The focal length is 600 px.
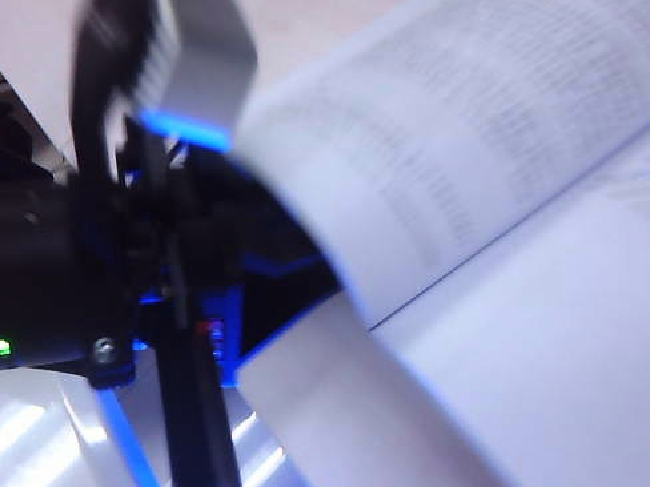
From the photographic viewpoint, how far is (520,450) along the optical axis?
0.698ft

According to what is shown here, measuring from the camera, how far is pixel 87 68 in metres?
0.136

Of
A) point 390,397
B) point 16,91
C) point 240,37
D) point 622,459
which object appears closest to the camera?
point 240,37

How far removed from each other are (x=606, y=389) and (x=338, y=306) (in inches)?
4.94

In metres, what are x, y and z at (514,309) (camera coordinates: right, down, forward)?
(0.073, 0.026, 0.238)

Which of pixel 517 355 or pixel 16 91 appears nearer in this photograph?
pixel 517 355

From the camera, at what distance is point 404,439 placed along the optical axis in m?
0.254

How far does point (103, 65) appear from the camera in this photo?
131 millimetres

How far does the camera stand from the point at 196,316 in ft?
0.564

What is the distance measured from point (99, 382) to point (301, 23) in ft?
1.013

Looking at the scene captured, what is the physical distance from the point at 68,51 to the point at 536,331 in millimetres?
500

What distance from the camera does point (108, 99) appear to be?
13.6 cm

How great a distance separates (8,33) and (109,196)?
570mm

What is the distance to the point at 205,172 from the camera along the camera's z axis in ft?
0.651

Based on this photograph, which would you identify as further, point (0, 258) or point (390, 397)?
point (390, 397)

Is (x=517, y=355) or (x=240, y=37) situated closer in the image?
(x=240, y=37)

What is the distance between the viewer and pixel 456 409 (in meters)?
0.232

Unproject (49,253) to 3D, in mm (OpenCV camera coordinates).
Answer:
(-77, 3, 168)

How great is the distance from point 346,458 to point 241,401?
6.5cm

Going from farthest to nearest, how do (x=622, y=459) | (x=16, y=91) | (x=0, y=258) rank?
1. (x=16, y=91)
2. (x=622, y=459)
3. (x=0, y=258)

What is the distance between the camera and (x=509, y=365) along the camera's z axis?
0.229 metres

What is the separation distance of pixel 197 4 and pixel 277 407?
20.8 centimetres

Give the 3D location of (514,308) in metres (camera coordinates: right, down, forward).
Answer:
(0.073, 0.025, 0.239)
